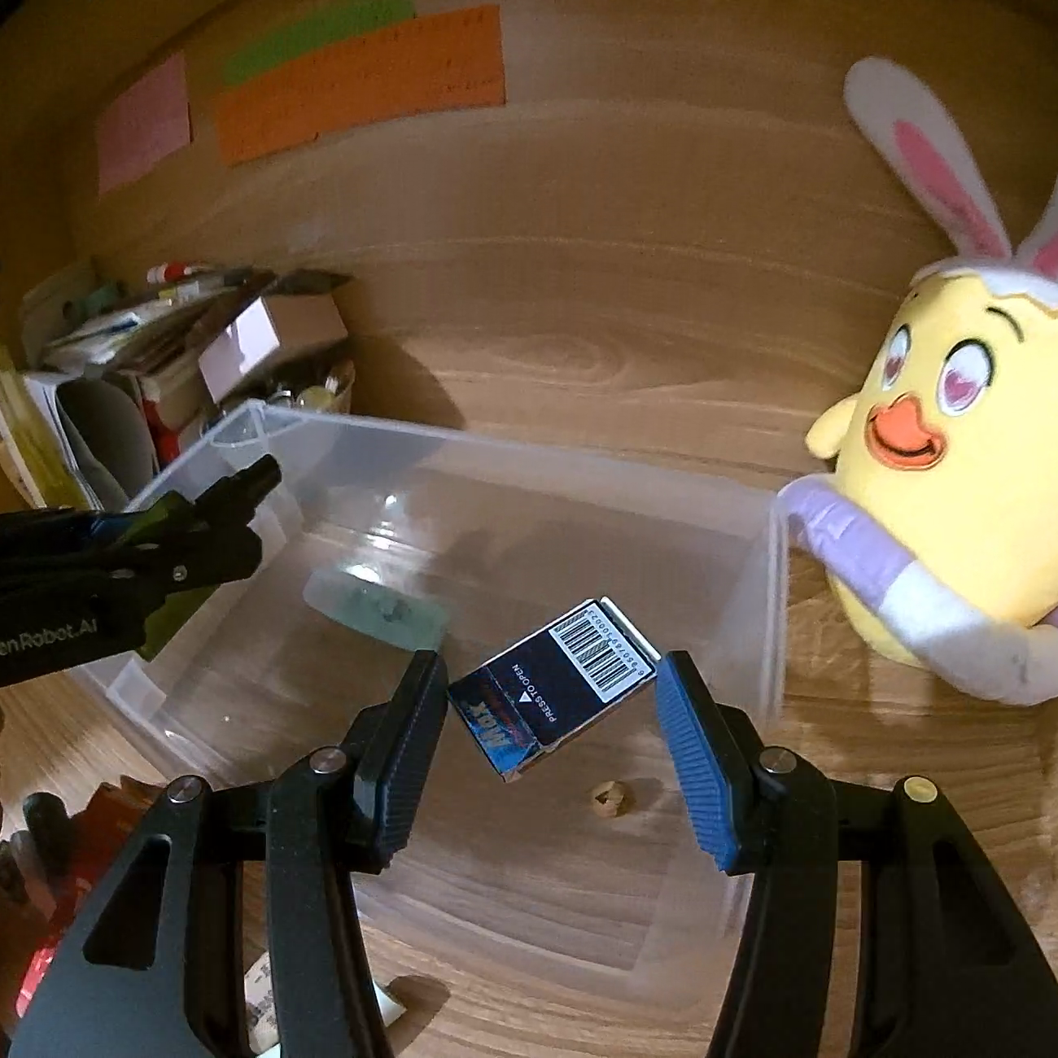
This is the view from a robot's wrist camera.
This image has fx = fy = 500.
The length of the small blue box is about 1.9 inches.
